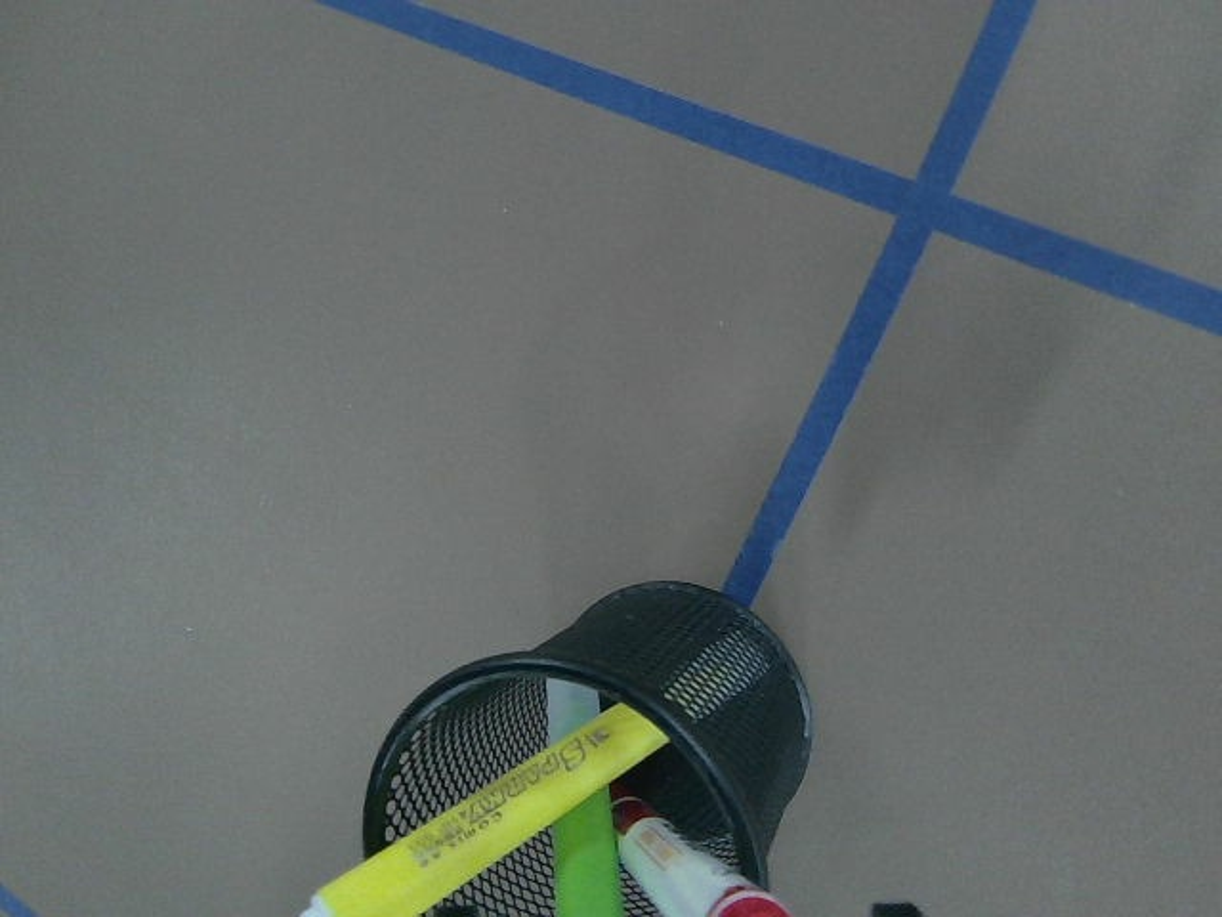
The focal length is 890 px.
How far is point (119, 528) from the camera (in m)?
0.351
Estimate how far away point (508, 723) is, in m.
0.251
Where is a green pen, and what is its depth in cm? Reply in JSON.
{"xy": [587, 864], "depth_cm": 21.0}
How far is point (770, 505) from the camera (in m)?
0.261
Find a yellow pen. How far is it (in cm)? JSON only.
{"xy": [499, 824], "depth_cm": 20.6}
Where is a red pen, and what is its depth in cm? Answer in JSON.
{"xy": [692, 885], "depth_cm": 18.5}
